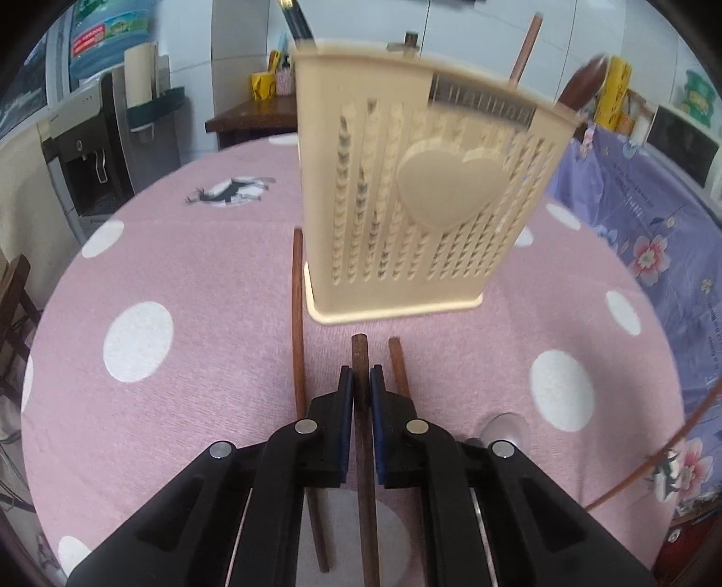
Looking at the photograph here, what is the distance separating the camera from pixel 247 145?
0.383 m

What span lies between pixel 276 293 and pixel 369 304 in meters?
0.068

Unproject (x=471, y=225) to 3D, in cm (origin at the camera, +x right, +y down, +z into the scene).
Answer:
(5.9, -4.2, 13.7)

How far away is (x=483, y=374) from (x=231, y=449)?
155mm

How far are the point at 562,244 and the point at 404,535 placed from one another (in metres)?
0.362

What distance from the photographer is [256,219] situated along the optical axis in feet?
0.812

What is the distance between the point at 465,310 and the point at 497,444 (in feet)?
0.473

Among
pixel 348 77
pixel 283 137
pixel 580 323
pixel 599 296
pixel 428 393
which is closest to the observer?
pixel 348 77

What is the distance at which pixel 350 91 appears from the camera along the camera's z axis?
2.88 inches

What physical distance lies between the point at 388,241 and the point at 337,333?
0.070 m

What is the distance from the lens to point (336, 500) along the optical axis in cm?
11.2

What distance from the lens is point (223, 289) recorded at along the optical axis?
0.189 m

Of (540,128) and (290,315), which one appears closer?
(540,128)

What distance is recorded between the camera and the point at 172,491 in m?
0.045

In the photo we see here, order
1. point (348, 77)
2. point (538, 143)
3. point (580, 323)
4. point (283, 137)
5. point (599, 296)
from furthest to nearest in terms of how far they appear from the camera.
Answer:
point (283, 137) → point (599, 296) → point (580, 323) → point (538, 143) → point (348, 77)

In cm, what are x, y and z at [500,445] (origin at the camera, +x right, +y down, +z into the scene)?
(3.9, 4.0, 6.4)

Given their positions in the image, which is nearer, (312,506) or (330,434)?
(330,434)

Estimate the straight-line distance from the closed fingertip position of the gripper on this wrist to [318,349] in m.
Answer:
0.046

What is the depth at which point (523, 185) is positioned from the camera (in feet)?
0.384

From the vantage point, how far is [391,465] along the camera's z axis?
64 millimetres

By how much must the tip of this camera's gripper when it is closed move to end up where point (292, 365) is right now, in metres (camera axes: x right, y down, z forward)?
(-0.041, 0.002, 0.028)

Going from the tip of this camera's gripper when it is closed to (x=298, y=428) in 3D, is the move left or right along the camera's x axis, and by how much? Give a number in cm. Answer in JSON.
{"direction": "left", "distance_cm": 1.9}

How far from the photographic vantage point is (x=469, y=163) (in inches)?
4.05

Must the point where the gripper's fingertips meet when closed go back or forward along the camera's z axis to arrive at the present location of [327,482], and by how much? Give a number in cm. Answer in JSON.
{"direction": "back", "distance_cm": 6.7}

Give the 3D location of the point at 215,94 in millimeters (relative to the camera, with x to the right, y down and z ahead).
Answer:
(-421, -599, 542)

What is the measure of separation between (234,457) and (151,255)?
0.775 feet
